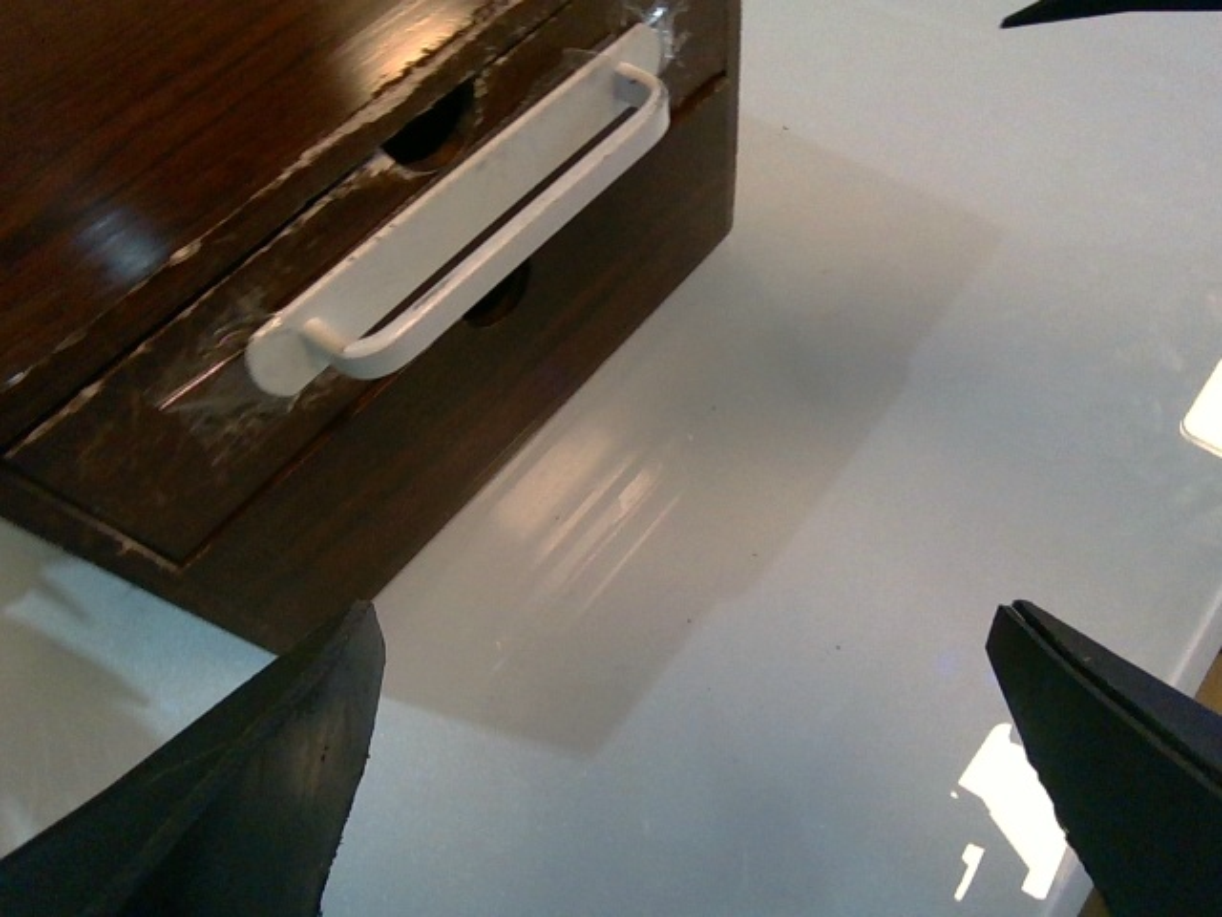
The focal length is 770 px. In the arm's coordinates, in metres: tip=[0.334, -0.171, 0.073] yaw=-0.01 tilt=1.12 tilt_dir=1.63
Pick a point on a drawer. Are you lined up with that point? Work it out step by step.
Drawer: at (170, 409)
Going straight down, the gripper lands at: (704, 864)
Error right in the picture ≈ -0.151 m
Error up in the picture ≈ 0.102 m
Picture right, in the arm's axes = (cos(yaw), sin(yaw)) = (cos(-0.01), sin(-0.01)) = (1.000, -0.010)
Picture up, in the arm's axes = (-sin(yaw), cos(yaw)) = (0.010, 1.000)
Move = error right · picture right + error up · picture up = -0.151 · (1.000, -0.010) + 0.102 · (0.010, 1.000) = (-0.150, 0.104) m
New position = tip + move = (0.334, -0.171) + (-0.150, 0.104) = (0.184, -0.067) m
Length of the move = √((-0.150)² + 0.104²) = 0.183 m
Lined up (within 0.02 m)? 0.183 ≥ 0.02, so no
